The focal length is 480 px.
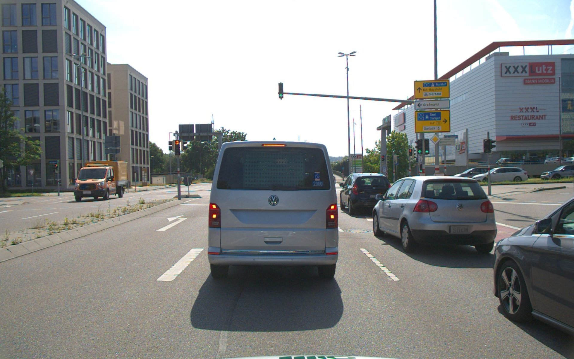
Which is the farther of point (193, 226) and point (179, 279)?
point (193, 226)

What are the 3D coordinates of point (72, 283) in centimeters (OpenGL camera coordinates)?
(-309, -143, -681)

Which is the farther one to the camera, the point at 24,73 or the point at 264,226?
the point at 24,73

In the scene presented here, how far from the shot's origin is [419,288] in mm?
6614

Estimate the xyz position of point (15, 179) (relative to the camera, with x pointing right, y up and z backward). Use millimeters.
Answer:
(-38551, -419, -67309)

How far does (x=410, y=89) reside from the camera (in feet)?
89.7

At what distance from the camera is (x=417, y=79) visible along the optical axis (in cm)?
2767

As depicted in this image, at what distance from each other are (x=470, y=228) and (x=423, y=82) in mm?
19622

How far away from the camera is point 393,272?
7.60 m

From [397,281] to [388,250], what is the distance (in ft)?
9.87

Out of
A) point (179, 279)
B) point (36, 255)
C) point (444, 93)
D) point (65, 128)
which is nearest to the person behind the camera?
point (179, 279)

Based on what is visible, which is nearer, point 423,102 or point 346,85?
point 423,102

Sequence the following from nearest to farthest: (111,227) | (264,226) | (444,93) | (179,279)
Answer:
(264,226) → (179,279) → (111,227) → (444,93)

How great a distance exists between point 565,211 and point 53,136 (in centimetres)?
7216

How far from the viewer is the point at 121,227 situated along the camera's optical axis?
548 inches

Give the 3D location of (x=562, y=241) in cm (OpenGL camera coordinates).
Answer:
(247, -56, -440)

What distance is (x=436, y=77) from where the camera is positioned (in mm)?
28831

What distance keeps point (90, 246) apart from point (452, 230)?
7.43 m

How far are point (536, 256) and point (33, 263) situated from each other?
7790 mm

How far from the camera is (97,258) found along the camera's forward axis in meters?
8.83

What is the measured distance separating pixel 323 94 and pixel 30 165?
144 ft

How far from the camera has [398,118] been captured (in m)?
27.7

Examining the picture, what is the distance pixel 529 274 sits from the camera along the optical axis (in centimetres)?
496
